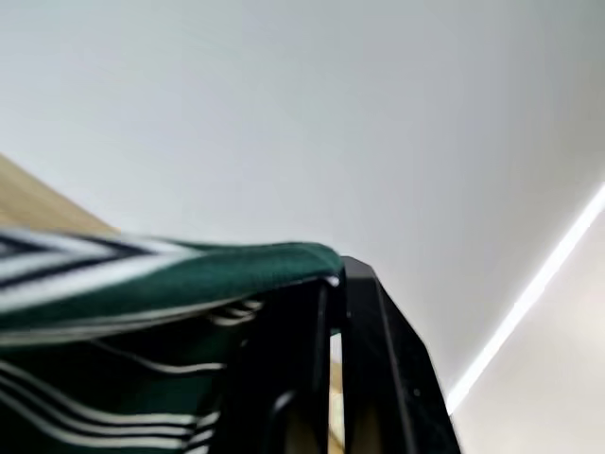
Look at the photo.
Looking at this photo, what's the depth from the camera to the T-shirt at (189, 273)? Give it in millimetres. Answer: approx. 67 mm
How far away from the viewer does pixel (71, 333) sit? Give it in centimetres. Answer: approx. 8.8 cm
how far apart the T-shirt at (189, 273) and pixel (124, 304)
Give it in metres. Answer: approx. 0.029 m
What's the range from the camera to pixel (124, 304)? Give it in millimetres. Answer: approx. 81 mm
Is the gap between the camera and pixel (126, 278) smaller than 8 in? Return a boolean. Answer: true
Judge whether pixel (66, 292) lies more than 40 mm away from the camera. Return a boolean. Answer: true
